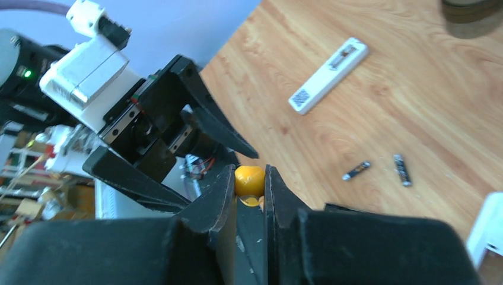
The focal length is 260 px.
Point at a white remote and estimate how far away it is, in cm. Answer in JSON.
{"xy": [350, 54], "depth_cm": 41.1}
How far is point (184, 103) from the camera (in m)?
0.254
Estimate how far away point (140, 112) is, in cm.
22.3
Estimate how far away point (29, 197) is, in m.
2.420
